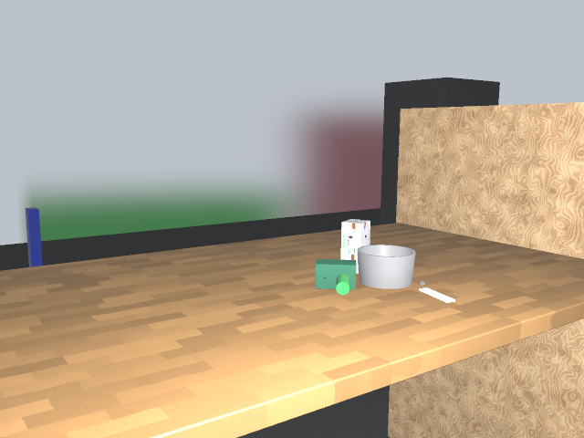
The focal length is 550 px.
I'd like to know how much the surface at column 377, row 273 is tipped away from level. 85°
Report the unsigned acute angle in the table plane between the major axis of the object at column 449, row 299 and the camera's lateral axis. 67°
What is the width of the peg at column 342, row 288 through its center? 2.3 cm
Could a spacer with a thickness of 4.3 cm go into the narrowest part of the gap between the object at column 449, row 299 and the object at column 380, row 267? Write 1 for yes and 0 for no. 0
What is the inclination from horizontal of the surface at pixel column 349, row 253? 90°
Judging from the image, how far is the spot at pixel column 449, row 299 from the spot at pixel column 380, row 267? 13.2 cm
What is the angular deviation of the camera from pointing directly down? 81°
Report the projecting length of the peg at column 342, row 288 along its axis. 5.3 cm
